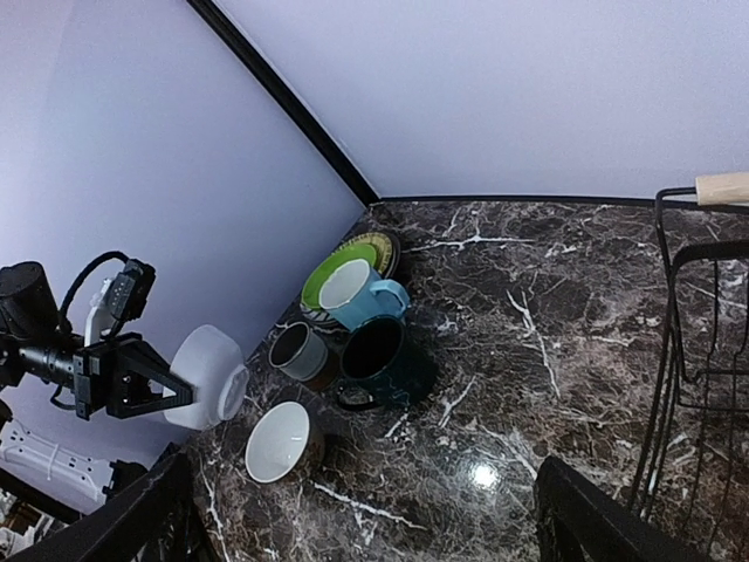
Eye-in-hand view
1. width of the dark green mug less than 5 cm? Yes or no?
No
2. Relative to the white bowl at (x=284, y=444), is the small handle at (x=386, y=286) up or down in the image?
Up
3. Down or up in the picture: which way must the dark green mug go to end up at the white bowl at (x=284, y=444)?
Down
